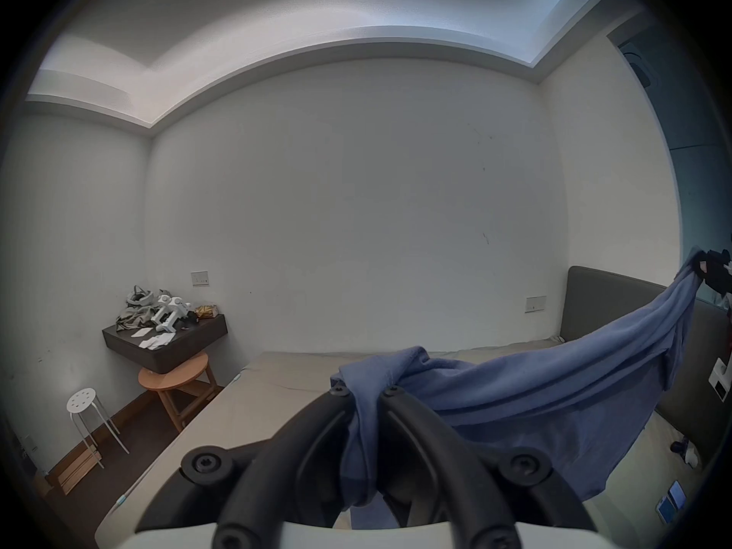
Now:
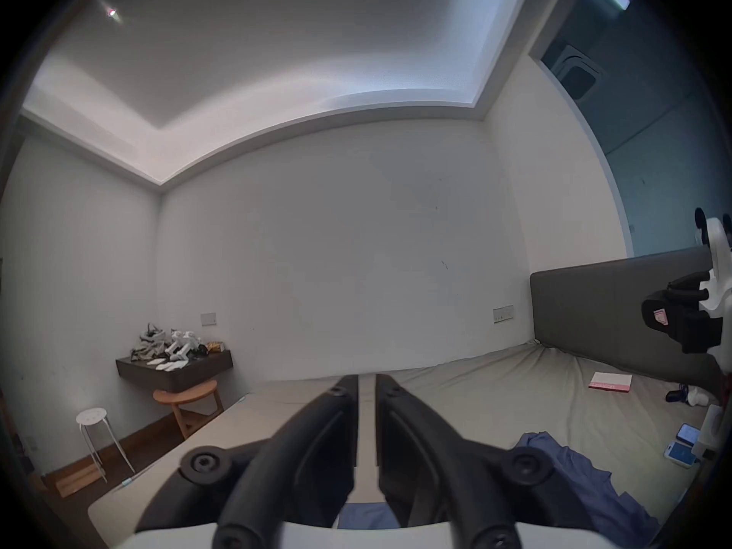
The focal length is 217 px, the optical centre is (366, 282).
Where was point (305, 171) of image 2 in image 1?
[323, 105]
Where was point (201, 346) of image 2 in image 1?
[191, 313]
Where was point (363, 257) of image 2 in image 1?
[390, 215]
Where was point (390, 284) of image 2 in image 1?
[419, 252]
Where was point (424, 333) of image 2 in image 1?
[450, 314]
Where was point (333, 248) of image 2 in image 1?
[353, 201]
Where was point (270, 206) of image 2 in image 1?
[276, 145]
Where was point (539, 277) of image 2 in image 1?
[578, 273]
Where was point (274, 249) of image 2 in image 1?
[278, 197]
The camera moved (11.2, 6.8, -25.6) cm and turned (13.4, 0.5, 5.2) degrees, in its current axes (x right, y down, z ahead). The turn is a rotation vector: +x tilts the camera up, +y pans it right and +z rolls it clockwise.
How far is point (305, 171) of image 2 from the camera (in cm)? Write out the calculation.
In image 1: (323, 105)
Lens distortion: too large to triangulate
Depth ≈ 143.3 cm
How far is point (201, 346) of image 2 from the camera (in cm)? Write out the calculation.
In image 1: (191, 313)
Lens distortion: too large to triangulate
Depth ≈ 117.7 cm
